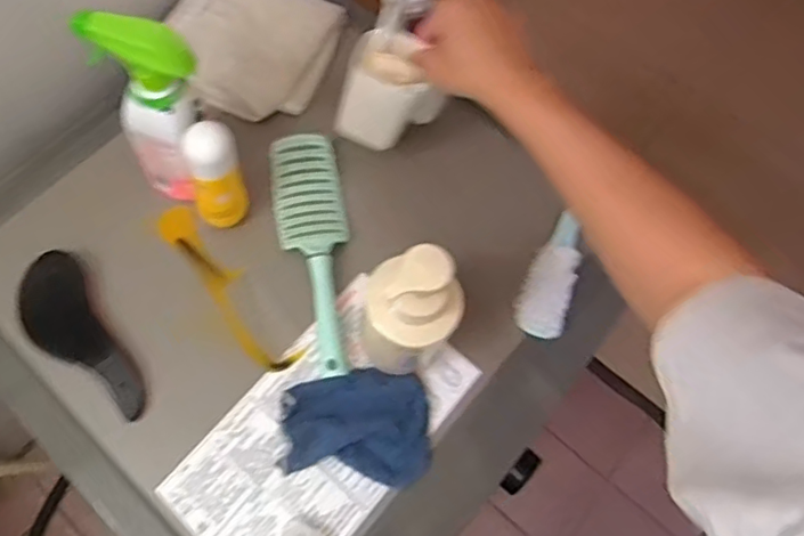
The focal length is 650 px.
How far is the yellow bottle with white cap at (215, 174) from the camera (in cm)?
61.2
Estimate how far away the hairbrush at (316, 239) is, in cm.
65.4
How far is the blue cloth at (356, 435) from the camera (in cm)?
58.0
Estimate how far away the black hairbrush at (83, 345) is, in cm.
60.2
